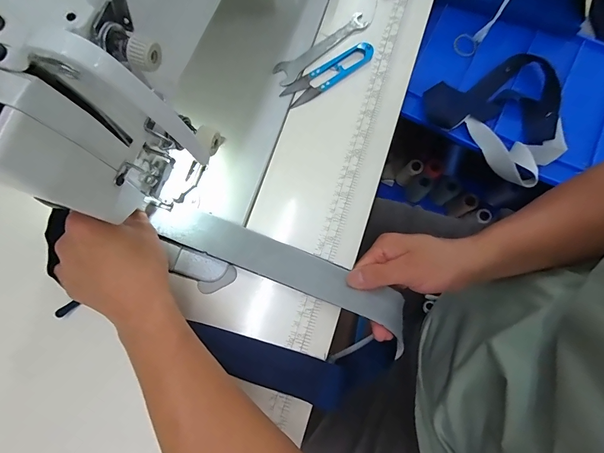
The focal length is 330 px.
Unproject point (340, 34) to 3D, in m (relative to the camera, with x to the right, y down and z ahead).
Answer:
(0.046, -0.230, 0.391)

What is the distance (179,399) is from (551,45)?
95.7cm

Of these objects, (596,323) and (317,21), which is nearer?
(596,323)

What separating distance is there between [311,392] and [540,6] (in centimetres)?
85.6

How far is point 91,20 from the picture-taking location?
143 millimetres

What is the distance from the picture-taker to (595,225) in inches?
12.83

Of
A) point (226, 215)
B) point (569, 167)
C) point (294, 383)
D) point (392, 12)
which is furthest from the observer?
point (569, 167)

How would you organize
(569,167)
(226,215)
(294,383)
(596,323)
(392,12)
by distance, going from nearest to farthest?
(596,323), (294,383), (226,215), (392,12), (569,167)

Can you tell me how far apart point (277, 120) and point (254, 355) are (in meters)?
0.251

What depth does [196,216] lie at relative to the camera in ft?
1.121

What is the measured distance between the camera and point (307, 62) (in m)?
0.383

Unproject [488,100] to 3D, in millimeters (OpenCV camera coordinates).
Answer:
(371, -250, 648)

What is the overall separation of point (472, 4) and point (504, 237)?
0.642m

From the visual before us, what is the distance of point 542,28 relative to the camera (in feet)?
2.291

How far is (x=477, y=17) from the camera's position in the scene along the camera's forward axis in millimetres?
713

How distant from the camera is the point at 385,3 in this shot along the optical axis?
0.401m

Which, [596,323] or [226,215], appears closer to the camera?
[596,323]

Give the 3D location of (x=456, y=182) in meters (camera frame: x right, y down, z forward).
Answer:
(0.497, -0.141, 1.046)

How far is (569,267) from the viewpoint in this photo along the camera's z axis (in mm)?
344

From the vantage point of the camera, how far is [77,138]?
0.161 meters

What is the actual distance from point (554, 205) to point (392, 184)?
31.07 inches

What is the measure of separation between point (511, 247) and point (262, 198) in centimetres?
25.3

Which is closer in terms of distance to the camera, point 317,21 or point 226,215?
point 226,215
